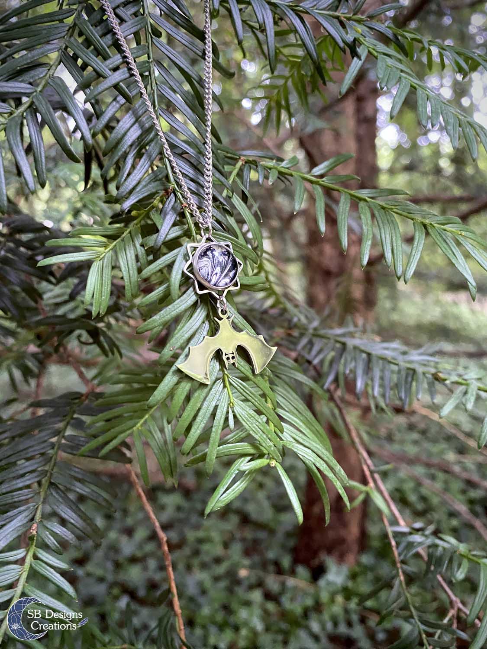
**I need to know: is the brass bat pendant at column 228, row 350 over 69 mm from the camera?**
yes

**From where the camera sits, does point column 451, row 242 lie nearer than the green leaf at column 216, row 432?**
no

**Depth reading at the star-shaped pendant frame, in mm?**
172

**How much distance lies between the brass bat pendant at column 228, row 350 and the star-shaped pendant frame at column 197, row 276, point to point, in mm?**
24

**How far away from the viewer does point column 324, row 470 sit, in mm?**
165

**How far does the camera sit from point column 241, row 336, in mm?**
171

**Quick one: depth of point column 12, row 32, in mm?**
177

